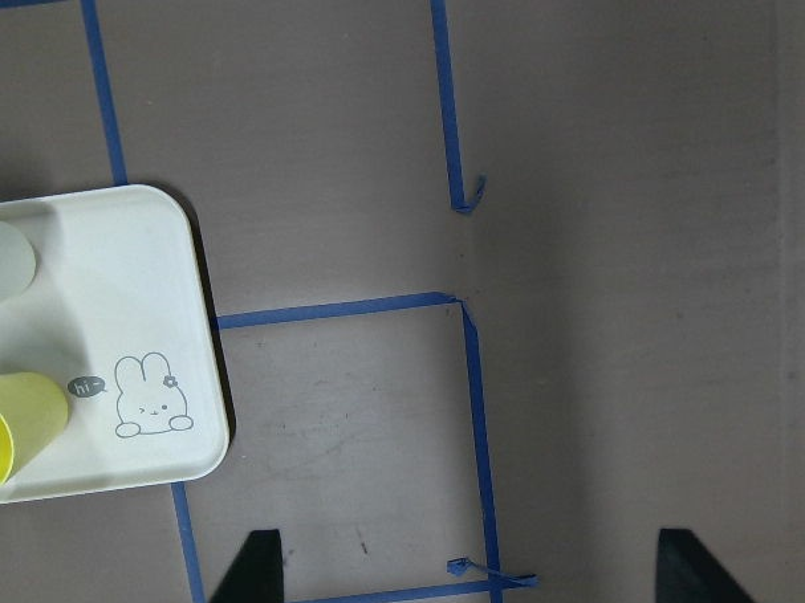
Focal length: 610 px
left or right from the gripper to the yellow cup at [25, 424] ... left
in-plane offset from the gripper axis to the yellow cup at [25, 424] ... 28 centimeters left / 4 centimeters down
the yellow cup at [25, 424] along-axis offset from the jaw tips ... 24 centimeters
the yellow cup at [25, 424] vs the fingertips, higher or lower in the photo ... higher
